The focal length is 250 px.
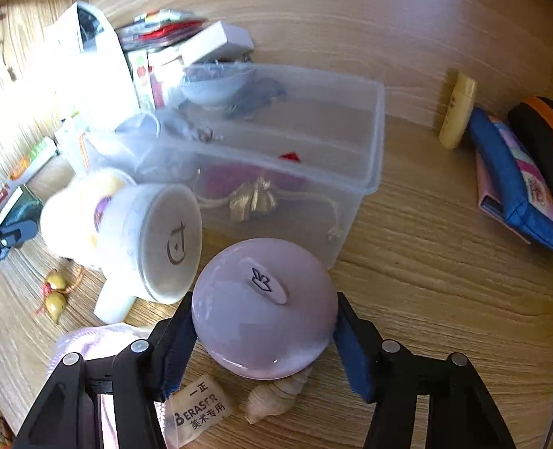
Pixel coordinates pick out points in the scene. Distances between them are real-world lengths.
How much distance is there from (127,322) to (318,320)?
12.3cm

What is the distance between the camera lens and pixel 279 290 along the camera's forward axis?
84 millimetres

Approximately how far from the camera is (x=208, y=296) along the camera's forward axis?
88mm

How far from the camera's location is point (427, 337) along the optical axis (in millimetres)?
124

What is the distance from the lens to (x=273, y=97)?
24.1 cm

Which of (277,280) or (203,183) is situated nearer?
(277,280)

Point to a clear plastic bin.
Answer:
(296, 158)

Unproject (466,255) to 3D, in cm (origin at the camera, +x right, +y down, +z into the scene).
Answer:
(15.8, 2.3, 16.1)

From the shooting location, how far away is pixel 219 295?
0.285ft

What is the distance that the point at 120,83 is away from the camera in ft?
0.821

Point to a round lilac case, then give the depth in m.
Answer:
(263,311), 0.082 m

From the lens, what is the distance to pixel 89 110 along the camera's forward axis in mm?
296

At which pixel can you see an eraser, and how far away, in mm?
[201, 409], 97 mm

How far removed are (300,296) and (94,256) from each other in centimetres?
11.7

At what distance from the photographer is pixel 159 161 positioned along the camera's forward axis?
0.437 ft

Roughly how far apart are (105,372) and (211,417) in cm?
6.8

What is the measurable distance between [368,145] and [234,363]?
0.763 ft

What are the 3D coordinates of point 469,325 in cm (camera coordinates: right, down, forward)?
(13.7, 6.8, 12.5)

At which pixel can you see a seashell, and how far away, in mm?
(277, 395), 107 mm

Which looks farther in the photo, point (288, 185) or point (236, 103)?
point (236, 103)

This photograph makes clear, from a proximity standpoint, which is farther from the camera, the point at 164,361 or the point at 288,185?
the point at 288,185
